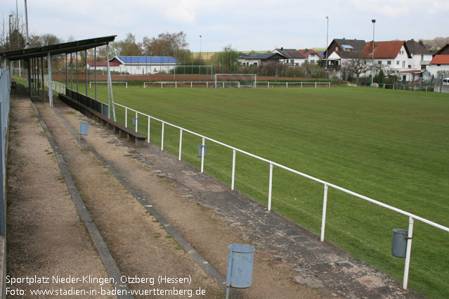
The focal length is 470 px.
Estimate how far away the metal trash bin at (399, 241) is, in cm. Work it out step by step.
Opposite edges: (401, 228), (398, 257)
True size ≈ 35.1 cm
Apparent size = sqrt((401 - 398)^2 + (257 - 228)^2) = 29 px
Distance = focal length * true size / apparent size = 470 * 35.1 / 29 = 568.9 cm
